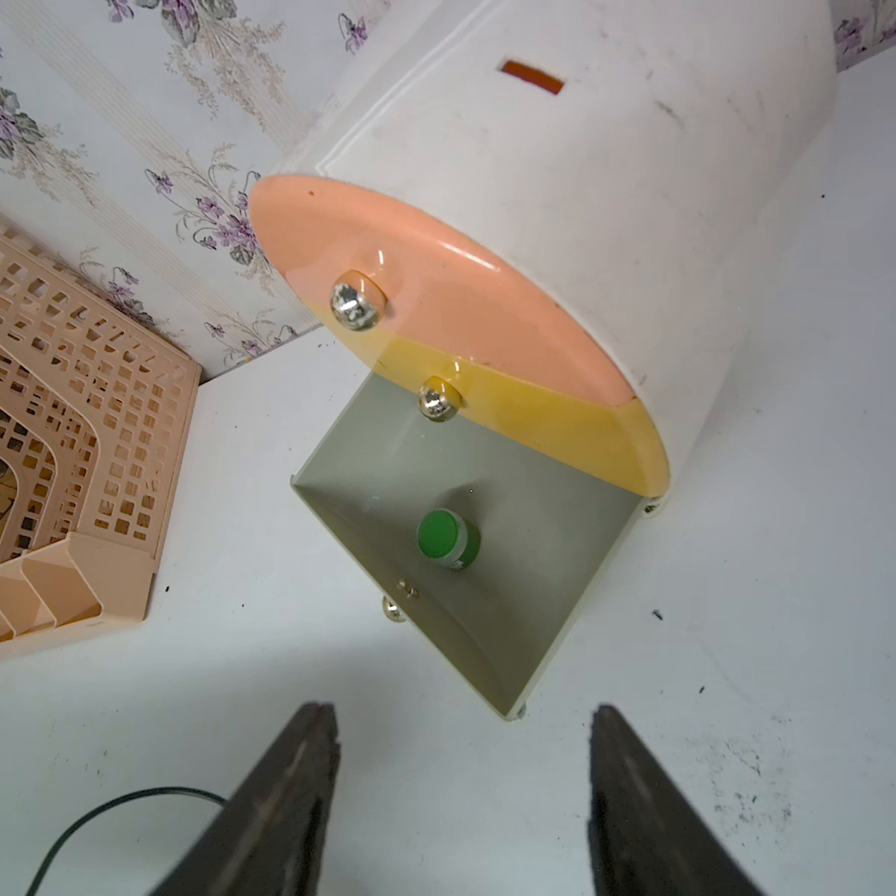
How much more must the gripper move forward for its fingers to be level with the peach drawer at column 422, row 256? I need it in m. 0.10 metres
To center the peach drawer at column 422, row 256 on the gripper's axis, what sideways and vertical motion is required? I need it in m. left by 0.01 metres; up by 0.07 metres
